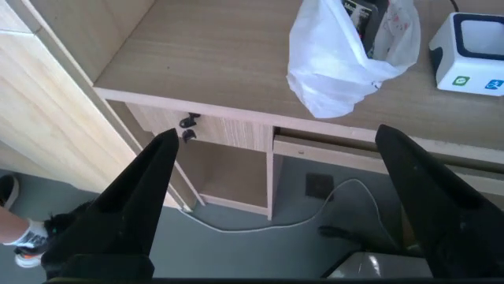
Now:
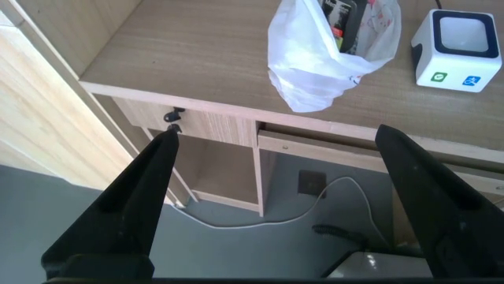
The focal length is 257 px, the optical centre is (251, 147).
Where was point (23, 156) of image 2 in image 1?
[29, 161]
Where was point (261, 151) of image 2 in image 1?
[275, 155]
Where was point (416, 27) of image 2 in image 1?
[435, 30]
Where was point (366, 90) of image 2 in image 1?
[387, 95]
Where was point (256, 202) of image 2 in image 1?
[265, 205]
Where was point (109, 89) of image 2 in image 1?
[123, 95]
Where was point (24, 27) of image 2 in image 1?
[41, 33]
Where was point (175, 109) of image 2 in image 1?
[190, 115]
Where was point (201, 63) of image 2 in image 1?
[217, 68]
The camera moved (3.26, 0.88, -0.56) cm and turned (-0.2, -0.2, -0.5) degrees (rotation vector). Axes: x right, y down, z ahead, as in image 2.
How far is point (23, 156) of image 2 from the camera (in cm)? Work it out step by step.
Same point in image 1: (29, 161)
Lens distortion: small
Without the rotation = (29, 161) rotated by (0.2, 0.2, 0.5) degrees = (30, 158)
Shift in x = 30 - 23 = 7 px, too small to triangulate
Depth ≈ 95.2 cm
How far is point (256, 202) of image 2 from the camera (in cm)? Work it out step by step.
Same point in image 1: (265, 205)
Lens distortion: small
Without the rotation = (265, 205) rotated by (0.2, 0.2, 0.5) degrees = (265, 204)
Shift in x = 265 - 256 = 9 px, too small to triangulate
Depth ≈ 96.1 cm
